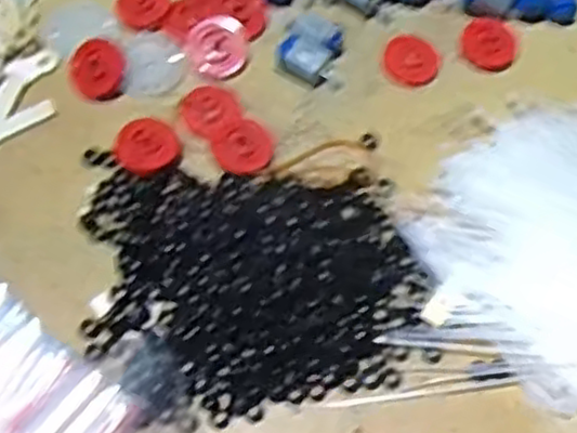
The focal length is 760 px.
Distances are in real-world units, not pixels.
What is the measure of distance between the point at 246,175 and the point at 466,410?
6.20 inches

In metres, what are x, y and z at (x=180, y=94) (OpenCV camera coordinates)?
(-0.058, -0.066, 0.419)

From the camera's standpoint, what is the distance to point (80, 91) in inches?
16.36

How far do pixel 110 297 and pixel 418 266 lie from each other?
0.485 ft

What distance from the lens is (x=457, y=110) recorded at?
0.416m

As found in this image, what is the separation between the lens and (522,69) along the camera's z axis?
425 mm

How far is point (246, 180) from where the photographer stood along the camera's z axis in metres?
0.389

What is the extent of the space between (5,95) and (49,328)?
5.39 inches

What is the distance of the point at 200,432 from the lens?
0.339 m

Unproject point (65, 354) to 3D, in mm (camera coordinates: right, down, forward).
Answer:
(-102, 63, 353)

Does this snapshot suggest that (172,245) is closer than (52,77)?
Yes

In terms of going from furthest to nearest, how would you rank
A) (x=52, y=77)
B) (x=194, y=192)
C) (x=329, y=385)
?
(x=52, y=77)
(x=194, y=192)
(x=329, y=385)

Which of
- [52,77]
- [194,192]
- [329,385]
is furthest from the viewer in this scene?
[52,77]

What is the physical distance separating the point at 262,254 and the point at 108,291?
0.077 m

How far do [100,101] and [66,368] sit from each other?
5.70 inches

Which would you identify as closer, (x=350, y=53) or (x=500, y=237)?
(x=500, y=237)

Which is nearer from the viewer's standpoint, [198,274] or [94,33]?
[198,274]

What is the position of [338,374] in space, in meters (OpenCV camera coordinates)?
(0.023, 0.072, 0.348)

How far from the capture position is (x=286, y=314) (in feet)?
1.136

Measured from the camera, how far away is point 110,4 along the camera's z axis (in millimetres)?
444

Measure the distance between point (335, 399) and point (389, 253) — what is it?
0.075 m

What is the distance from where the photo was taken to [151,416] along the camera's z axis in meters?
0.337

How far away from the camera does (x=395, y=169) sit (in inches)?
15.73
